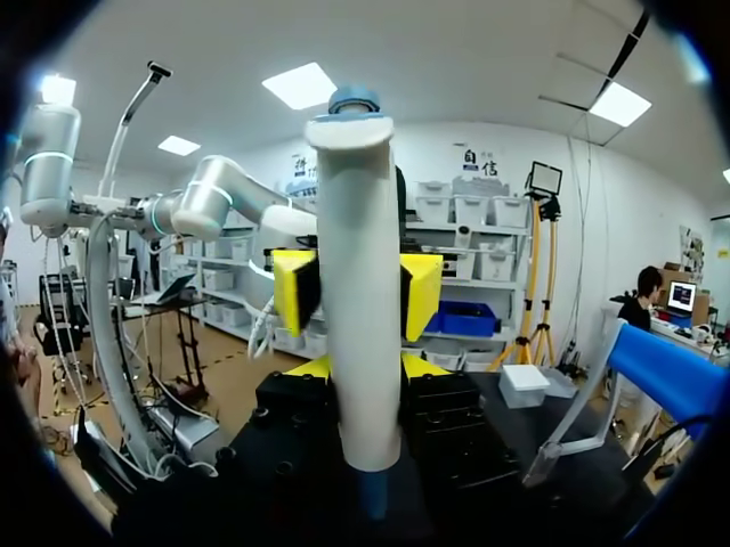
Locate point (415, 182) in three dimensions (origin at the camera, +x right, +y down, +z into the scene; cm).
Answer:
(46.8, -85.1, 233.0)

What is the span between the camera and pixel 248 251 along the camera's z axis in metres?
2.37

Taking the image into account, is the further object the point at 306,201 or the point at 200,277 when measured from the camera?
the point at 200,277

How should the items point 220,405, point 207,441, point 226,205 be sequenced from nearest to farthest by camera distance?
1. point 226,205
2. point 207,441
3. point 220,405

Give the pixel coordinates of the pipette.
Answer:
[359, 285]

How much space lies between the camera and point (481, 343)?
1986 millimetres

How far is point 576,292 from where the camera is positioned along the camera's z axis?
5.919ft

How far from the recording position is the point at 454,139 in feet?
7.20

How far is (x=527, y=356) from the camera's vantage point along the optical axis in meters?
1.40

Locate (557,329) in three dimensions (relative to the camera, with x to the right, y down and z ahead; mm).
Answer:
(1942, 662, 1874)

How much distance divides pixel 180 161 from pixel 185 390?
4024 mm

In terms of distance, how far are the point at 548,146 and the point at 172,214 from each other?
120.48 inches

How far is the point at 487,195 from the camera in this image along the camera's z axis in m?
2.10

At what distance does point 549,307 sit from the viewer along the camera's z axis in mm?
1559

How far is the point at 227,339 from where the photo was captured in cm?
249.4

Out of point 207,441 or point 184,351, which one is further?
point 184,351

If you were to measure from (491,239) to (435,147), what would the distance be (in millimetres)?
1154

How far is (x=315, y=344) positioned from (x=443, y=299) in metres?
1.31
